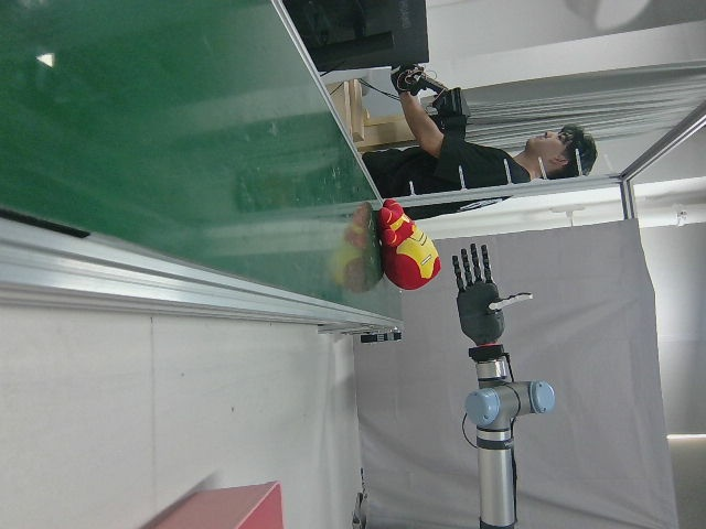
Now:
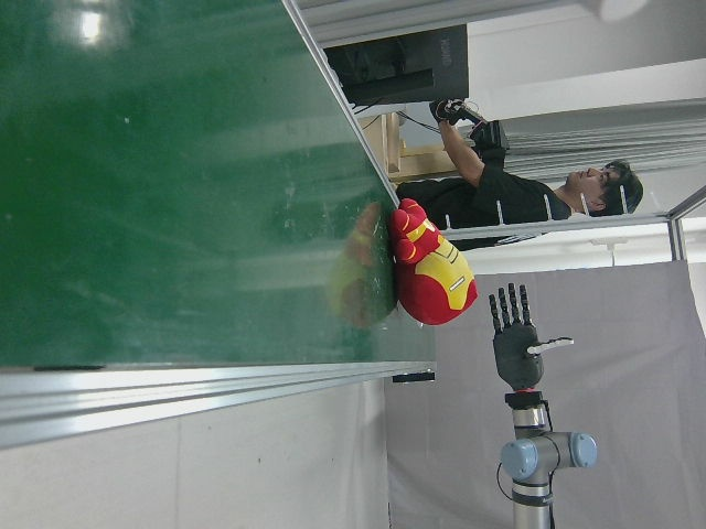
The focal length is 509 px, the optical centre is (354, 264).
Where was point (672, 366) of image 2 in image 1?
[624, 318]
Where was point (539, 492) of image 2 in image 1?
[502, 436]
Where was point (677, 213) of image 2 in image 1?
[629, 173]
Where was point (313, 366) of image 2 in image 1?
[281, 291]
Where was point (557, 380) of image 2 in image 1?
[519, 337]
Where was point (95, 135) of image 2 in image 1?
[70, 25]
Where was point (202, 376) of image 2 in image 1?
[176, 269]
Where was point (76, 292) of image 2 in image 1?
[61, 163]
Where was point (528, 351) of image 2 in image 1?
[490, 307]
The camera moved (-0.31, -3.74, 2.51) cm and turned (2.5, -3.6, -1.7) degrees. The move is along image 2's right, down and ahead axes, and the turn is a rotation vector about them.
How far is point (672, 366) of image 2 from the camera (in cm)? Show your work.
Match in image 1: (624, 318)
Lens distortion: small
Without the rotation = (624, 318) rotated by (-2.5, 3.6, 1.7) degrees = (666, 352)
Disparity in y = 352 − 366 = -14 px
Pixels from centre = 352 − 264 = 88 px
Depth = (focal length × move down − pixels from centre × move ahead) / disparity = (509 × (-3.74) − 88 × 2.51) / (-14) = (-1903.66 − 220.88) / (-14) = -2124.54 / (-14) = 151.8 cm
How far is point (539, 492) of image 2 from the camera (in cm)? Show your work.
Match in image 1: (502, 436)
Lens distortion: small
Without the rotation = (502, 436) rotated by (-2.5, 3.6, 1.7) degrees = (534, 470)
Disparity in y = 470 − 492 = -22 px
Pixels from centre = 470 − 264 = 206 px
Depth = (focal length × move down − pixels from centre × move ahead) / disparity = (509 × (-3.74) − 206 × 2.51) / (-22) = (-1903.66 − 517.06) / (-22) = -2420.72 / (-22) = 110.0 cm
